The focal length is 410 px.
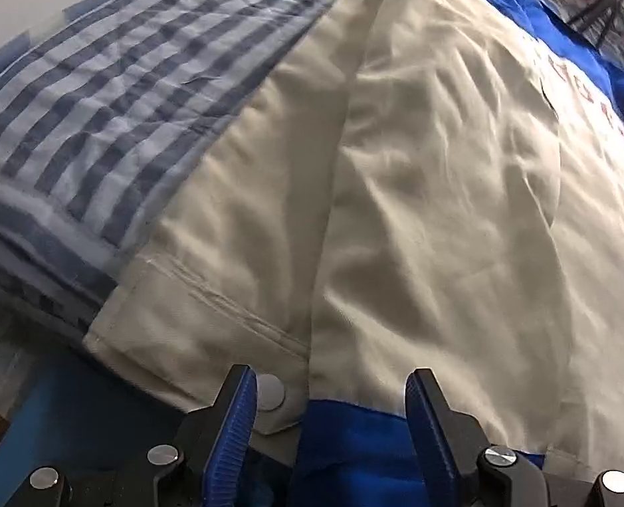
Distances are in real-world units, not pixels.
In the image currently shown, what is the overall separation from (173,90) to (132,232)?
0.262 feet

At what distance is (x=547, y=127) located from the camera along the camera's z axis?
0.929 ft

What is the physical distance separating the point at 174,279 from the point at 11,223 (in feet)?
0.236

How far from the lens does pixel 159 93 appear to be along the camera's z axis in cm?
17.9

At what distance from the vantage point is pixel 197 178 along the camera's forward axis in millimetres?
166

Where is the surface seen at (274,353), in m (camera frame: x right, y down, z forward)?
(-0.014, 0.037, 0.151)

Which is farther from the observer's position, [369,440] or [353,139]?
[353,139]

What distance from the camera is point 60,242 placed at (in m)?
0.136

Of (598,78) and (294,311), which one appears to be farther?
(598,78)

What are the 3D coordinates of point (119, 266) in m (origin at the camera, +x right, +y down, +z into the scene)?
(-0.072, 0.004, 0.141)

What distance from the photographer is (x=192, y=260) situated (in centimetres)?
15.2

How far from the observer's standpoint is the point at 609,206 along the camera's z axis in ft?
0.945

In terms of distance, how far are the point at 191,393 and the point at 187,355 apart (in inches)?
0.52

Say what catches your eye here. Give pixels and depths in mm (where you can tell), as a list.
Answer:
- blue-and-white striped sheet (113,99): 167 mm
- snap button (271,390): 146 mm
- cream jacket (458,199)

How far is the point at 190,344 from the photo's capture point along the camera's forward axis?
0.459ft

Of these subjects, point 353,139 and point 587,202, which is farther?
point 587,202

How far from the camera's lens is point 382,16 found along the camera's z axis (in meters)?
0.274

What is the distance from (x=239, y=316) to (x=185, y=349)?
0.025m
